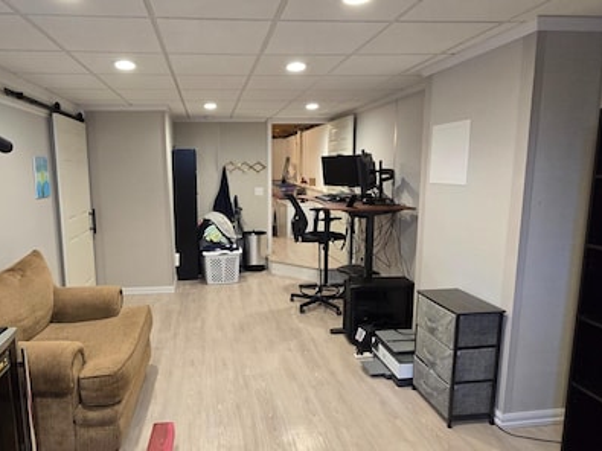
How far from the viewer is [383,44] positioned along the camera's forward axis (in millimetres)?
2382

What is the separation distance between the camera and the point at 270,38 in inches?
84.0

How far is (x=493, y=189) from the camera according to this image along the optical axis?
8.18ft

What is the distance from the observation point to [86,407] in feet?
6.15

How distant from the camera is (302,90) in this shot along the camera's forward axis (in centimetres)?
373

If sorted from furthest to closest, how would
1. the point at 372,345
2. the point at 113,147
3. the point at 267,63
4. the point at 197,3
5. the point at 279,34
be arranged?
the point at 113,147, the point at 372,345, the point at 267,63, the point at 279,34, the point at 197,3

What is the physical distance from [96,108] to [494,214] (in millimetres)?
3906

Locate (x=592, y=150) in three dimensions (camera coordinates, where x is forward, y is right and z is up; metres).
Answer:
(2.33, 1.49, 0.39)

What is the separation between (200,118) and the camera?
5.45 meters

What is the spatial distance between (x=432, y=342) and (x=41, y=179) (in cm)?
318

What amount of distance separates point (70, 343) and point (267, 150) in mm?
4406

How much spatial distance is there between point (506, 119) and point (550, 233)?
2.17 feet

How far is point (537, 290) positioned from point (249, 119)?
4313mm

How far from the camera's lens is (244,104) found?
440 cm

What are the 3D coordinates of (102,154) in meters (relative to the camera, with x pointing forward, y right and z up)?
(4.22, -2.25, 0.80)

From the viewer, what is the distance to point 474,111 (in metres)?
2.63

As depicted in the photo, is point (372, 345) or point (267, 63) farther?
point (372, 345)

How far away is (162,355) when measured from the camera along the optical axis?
10.3 feet

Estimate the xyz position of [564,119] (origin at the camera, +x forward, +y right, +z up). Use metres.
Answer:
(2.28, 1.33, 0.55)

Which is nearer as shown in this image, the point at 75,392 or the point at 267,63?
the point at 75,392

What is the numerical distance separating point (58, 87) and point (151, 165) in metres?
1.40

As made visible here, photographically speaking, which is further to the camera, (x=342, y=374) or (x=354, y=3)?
(x=342, y=374)

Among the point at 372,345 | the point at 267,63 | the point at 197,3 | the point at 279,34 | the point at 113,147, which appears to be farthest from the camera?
the point at 113,147
